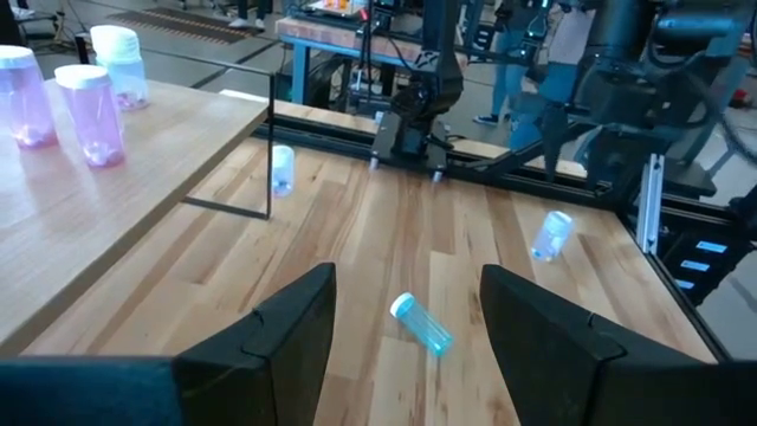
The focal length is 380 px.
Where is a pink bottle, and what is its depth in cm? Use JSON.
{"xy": [25, 104], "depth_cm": 24.9}
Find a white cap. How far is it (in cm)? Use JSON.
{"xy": [77, 77], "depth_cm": 22.5}
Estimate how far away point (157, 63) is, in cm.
310.9
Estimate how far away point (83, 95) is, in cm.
22.9
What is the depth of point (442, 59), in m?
0.538
